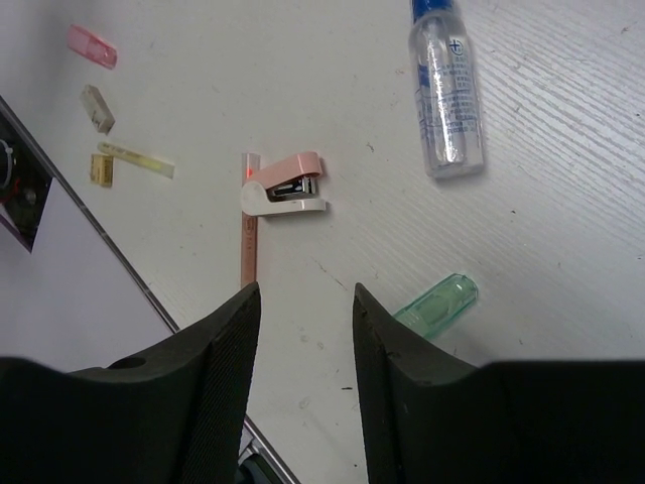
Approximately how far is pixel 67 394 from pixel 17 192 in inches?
24.96

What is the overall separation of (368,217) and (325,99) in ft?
0.304

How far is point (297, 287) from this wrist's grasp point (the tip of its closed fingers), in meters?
0.161

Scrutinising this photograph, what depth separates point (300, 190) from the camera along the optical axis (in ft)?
0.919

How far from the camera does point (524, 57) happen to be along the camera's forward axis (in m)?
0.219

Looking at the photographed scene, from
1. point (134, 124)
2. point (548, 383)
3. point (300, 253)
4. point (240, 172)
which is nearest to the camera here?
point (548, 383)

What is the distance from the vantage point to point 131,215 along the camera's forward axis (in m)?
0.418

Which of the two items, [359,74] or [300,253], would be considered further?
[300,253]

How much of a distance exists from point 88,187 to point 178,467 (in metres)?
0.474

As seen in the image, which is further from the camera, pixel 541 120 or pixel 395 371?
pixel 541 120

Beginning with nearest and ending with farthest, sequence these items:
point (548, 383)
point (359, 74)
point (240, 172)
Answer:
point (548, 383)
point (359, 74)
point (240, 172)

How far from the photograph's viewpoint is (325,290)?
29.7 centimetres

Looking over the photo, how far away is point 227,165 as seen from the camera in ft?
1.118

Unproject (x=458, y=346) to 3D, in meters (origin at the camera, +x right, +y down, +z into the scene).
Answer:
(0.085, 0.062, 0.247)

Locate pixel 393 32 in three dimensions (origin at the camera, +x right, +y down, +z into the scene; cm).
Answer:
(4.6, -14.1, 25.6)

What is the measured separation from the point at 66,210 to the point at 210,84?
276 mm

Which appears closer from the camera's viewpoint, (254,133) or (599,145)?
(599,145)

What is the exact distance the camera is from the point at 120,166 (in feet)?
1.383

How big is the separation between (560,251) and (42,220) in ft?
1.918

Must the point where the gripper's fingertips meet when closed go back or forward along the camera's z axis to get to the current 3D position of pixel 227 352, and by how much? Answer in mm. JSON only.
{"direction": "back", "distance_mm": 53}

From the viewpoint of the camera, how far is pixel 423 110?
0.750ft

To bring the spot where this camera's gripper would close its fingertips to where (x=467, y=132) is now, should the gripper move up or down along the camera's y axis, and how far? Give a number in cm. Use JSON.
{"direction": "up", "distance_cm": 8.0}

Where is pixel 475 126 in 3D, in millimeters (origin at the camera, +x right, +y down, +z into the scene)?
(85, -68, 219)

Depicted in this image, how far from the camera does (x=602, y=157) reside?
203 millimetres

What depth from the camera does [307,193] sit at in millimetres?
283

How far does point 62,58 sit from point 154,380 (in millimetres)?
557

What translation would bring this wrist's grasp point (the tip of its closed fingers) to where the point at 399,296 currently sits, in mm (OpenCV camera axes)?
(58, 16, 117)
